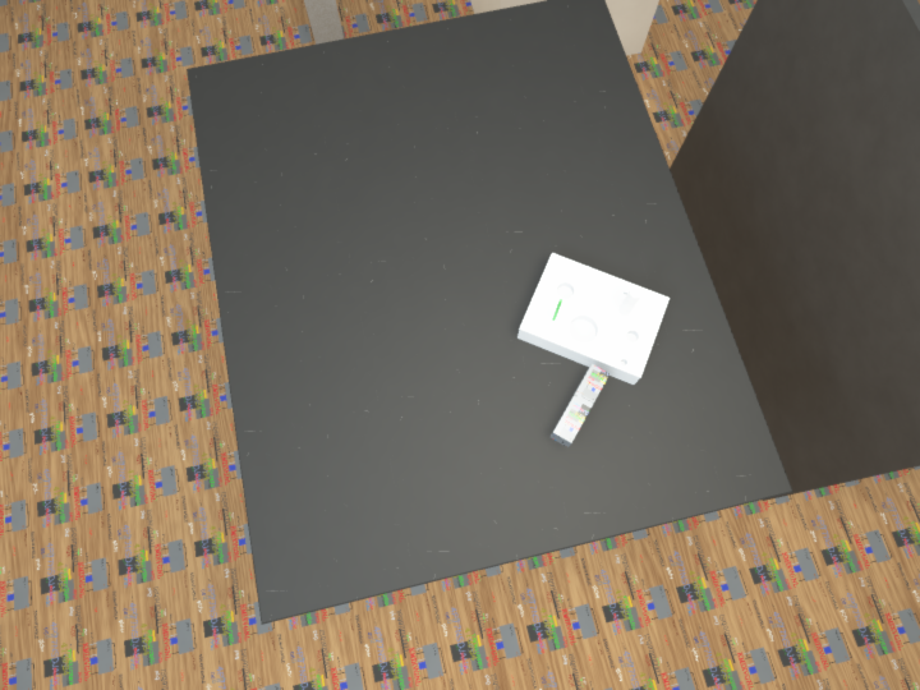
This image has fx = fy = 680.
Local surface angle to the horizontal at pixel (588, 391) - 0 deg
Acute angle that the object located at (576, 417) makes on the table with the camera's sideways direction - 59 deg
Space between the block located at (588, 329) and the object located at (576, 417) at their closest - 6 mm
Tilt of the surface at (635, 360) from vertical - 90 deg
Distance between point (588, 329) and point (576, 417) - 126 mm
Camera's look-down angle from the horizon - 72 deg
